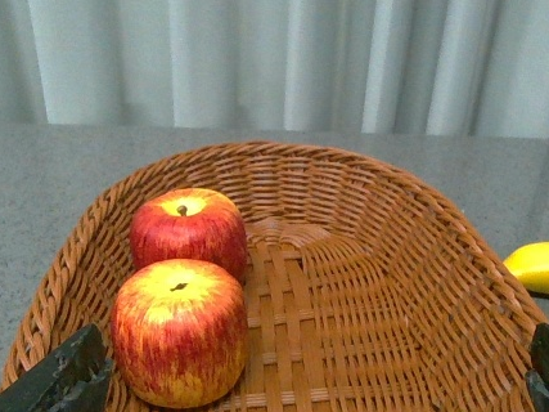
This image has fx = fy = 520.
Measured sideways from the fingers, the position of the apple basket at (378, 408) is 0.05 m to the right.
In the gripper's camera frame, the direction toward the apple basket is down.
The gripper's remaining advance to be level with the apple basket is 0.10 m.
